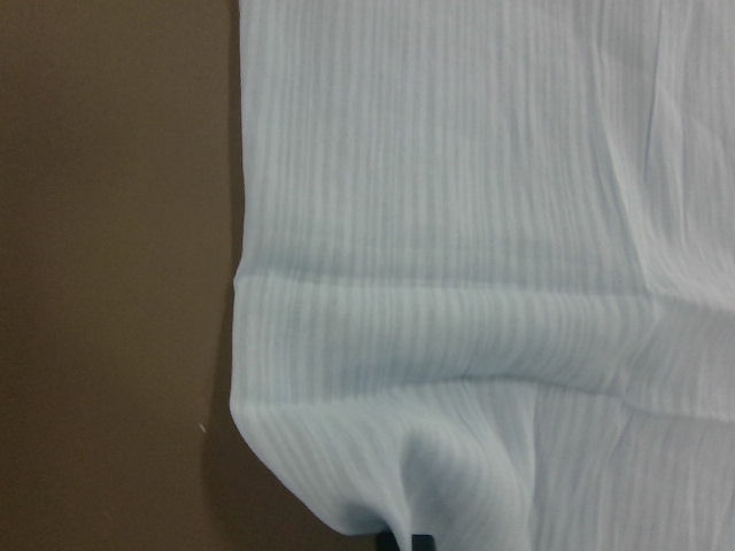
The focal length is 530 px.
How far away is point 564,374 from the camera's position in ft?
0.635

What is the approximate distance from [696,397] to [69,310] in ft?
0.737

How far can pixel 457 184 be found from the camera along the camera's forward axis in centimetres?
20.1

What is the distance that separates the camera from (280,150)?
0.631 ft

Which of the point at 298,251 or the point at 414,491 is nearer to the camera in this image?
the point at 414,491

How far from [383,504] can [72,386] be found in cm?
10.4

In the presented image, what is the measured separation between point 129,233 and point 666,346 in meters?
0.198

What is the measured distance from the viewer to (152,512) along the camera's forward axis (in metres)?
0.167

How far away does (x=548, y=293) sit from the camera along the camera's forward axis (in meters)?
0.198

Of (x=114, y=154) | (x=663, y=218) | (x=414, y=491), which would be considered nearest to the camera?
(x=414, y=491)

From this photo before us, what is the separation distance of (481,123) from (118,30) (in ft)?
0.451

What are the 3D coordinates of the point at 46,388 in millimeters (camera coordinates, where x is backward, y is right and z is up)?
(-168, -101, -35)

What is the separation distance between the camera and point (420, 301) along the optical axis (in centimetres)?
19.0

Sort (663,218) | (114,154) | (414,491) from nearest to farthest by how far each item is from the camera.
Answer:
(414,491), (114,154), (663,218)

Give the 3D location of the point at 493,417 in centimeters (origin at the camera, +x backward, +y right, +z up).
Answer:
(-18.7, 4.4, -4.8)

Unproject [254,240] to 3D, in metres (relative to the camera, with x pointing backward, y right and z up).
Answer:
(-0.185, -0.039, 0.013)

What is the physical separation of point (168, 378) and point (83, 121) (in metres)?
0.094

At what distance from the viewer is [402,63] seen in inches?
8.09

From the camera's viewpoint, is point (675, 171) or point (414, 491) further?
point (675, 171)

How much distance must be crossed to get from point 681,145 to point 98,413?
24.1 cm

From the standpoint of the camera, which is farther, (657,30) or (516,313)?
(657,30)

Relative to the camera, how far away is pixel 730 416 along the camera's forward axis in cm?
20.1

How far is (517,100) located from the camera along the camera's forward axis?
0.211 m
